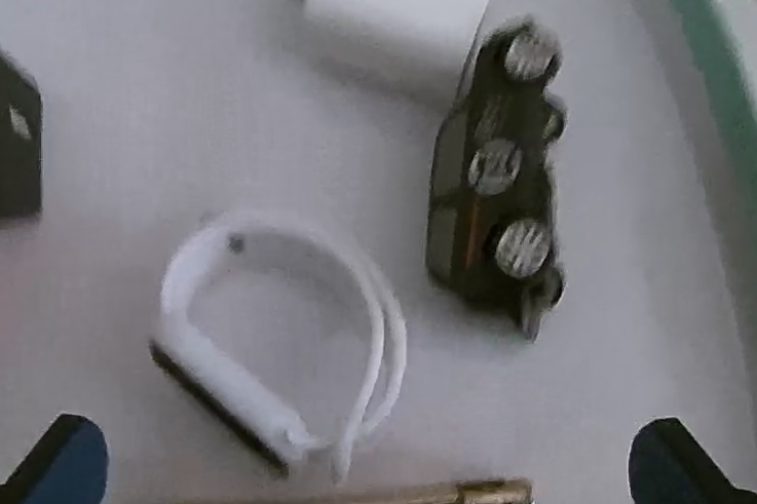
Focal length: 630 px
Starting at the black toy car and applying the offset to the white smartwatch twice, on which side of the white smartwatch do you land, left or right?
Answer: Left.
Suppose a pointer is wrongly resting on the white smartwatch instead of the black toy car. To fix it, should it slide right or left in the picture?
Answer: Right.
